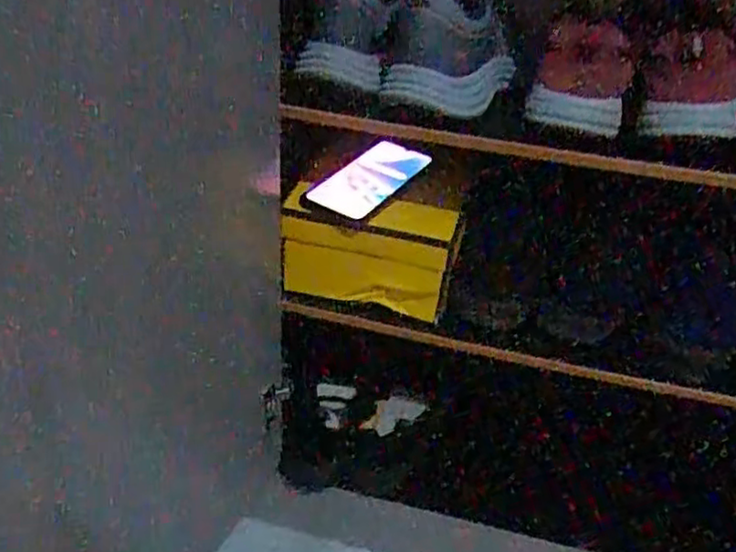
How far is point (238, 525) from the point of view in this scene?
2.864 feet

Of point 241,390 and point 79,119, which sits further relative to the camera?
point 241,390

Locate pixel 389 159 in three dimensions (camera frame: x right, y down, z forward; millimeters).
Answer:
(25, -138, 846)

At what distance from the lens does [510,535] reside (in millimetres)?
859

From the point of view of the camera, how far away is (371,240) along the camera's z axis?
731 millimetres

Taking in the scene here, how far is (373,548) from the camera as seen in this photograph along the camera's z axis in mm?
866

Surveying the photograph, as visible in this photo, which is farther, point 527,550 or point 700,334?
point 527,550

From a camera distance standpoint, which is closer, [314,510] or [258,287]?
[258,287]

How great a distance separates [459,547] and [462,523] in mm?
27

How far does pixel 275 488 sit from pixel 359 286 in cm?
28.7

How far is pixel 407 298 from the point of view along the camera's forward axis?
76.3 centimetres

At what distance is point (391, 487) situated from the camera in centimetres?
87.7

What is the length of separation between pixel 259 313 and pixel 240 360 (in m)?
0.07

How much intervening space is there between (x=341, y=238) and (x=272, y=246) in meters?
0.08

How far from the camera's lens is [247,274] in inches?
31.18

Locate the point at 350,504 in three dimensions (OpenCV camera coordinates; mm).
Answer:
(-22, 274, 875)

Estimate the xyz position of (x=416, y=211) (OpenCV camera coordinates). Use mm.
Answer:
(51, -67, 745)

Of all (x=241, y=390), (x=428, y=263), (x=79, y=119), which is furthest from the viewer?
(x=241, y=390)

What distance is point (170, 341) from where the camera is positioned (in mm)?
807

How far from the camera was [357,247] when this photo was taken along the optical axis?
0.74m

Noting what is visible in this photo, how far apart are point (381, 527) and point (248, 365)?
0.832 ft

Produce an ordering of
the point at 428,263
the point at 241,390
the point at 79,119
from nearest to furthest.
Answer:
the point at 79,119
the point at 428,263
the point at 241,390

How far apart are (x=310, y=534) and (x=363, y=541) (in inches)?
2.56
